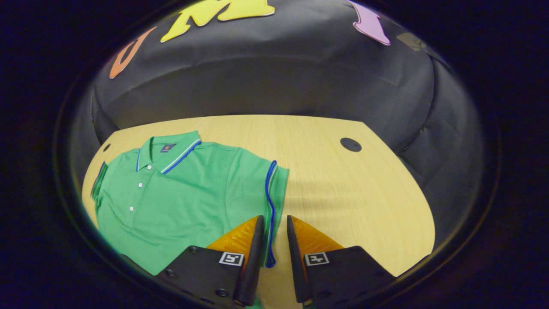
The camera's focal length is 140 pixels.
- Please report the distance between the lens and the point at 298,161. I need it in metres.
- 0.234 metres.
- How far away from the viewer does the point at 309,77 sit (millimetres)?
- It's roughly 300 millimetres from the lens.
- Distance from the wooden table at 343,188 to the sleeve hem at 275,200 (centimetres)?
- My estimate is 10.6 centimetres.
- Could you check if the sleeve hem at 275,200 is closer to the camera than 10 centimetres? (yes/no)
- no
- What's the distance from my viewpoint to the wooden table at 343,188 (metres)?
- It's 0.188 metres away.
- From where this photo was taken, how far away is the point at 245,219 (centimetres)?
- The point at 245,219 sits about 14.5 centimetres away.
